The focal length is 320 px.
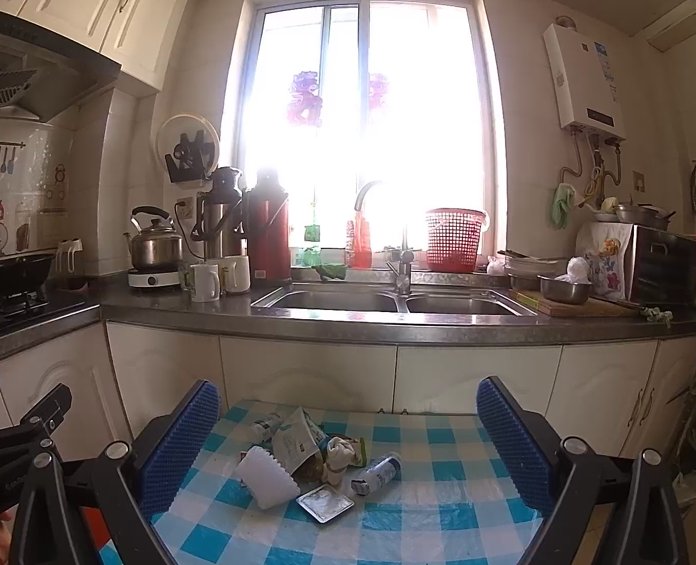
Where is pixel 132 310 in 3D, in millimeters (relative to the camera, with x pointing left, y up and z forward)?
(560, -68, 681)

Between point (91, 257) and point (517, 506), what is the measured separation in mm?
1449

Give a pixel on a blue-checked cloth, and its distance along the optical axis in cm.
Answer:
[400,543], 30.3 cm

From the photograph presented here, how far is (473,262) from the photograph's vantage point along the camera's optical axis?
1.079m

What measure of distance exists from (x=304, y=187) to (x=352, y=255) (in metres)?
0.364

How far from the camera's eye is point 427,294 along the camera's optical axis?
1.020m

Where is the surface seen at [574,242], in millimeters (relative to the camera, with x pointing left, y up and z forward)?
(-916, 168, 1038)

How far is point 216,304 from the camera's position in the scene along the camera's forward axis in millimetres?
743

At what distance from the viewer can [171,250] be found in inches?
37.85

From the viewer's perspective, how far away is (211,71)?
1.066m

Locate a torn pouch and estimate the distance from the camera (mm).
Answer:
(295, 441), 473 mm

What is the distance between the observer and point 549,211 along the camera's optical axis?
1042mm

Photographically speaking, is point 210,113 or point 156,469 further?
point 210,113

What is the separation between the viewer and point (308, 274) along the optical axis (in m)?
1.164

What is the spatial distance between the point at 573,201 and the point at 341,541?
124.1 centimetres

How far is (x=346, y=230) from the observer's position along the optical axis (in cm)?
122.6

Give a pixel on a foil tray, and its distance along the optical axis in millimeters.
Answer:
(324,503), 375 millimeters

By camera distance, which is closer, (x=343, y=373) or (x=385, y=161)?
(x=343, y=373)

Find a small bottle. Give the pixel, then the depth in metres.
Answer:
[377, 474], 0.410 metres

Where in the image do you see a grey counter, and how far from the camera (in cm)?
(400, 330), 61.6 cm

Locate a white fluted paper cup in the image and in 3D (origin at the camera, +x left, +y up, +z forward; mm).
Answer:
(267, 479), at (116, -278, 375)

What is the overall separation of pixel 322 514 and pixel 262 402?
377 millimetres

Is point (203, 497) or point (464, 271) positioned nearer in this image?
point (203, 497)
